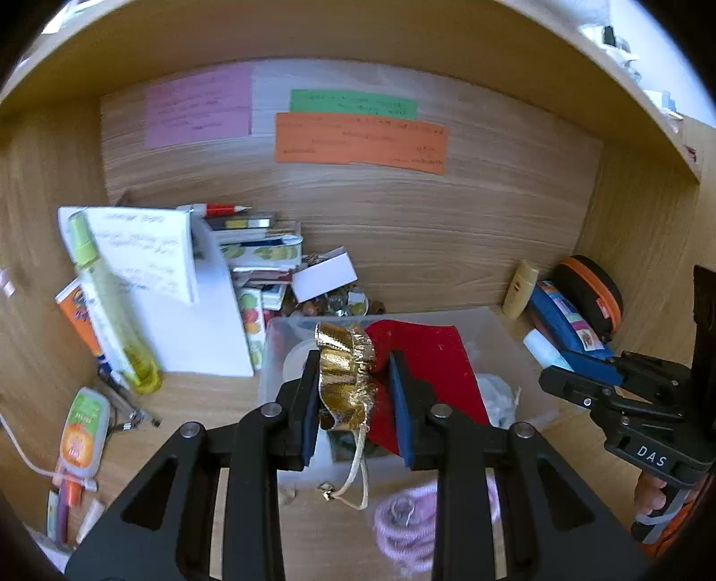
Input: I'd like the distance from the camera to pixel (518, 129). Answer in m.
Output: About 0.285 m from the camera.
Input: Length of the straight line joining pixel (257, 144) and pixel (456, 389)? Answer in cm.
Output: Somewhere around 31.0 cm.
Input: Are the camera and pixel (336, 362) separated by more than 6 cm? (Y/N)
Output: Y
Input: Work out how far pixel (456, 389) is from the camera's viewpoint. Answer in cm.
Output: Around 12.4 cm.
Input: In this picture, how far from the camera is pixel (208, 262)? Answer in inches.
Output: I'd estimate 8.0 in.
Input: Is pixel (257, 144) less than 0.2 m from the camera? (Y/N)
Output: N
